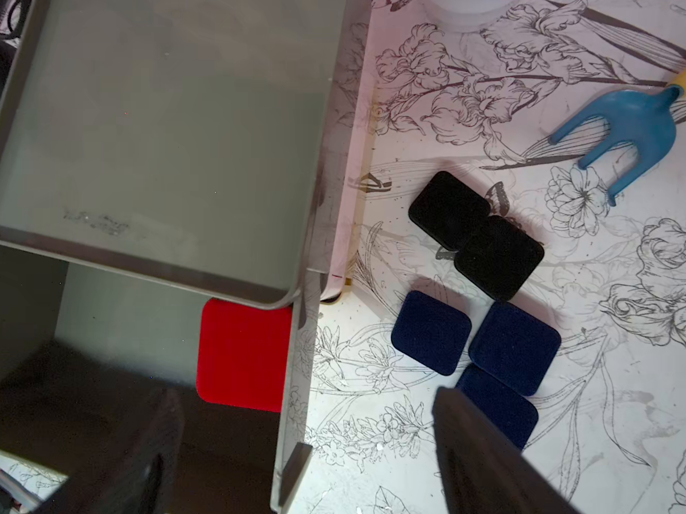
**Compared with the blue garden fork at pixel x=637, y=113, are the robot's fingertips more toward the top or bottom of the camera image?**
The robot's fingertips are closer to the bottom edge than the blue garden fork at pixel x=637, y=113.

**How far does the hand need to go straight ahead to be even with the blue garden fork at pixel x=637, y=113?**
It's 25.2 cm.

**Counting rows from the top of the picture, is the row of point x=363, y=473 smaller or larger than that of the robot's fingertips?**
The row number is larger for point x=363, y=473.

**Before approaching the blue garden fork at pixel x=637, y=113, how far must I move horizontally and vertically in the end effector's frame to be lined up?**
The sideways and vertical offset from the gripper's axis to the blue garden fork at pixel x=637, y=113 is 29.3 cm to the right and 2.5 cm up.

